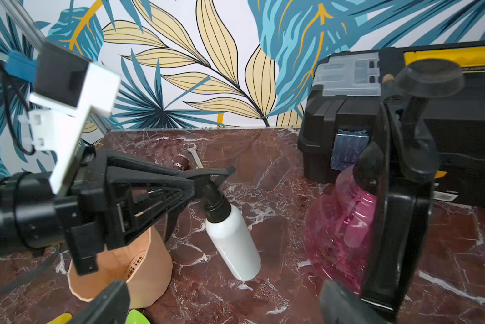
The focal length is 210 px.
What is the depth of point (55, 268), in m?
0.487
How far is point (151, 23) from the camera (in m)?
0.537
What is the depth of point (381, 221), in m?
0.161
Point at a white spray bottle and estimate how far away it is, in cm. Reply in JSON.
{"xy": [227, 231], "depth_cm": 25.5}
